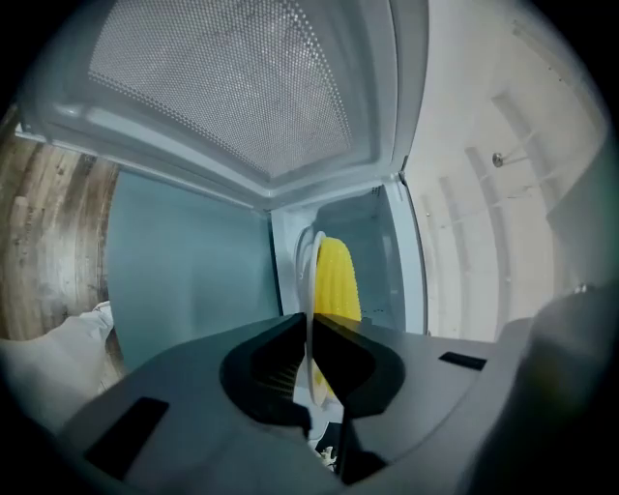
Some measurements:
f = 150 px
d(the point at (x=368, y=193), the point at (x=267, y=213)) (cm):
19.1
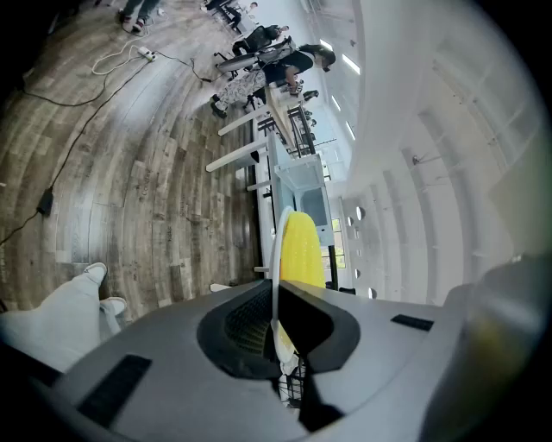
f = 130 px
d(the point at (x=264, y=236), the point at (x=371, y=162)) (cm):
455.8
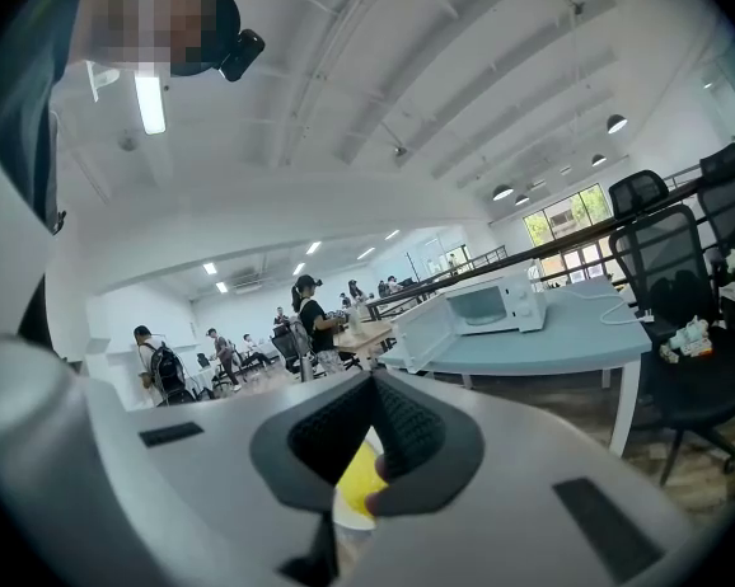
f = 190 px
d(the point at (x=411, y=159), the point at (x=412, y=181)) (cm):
59.2
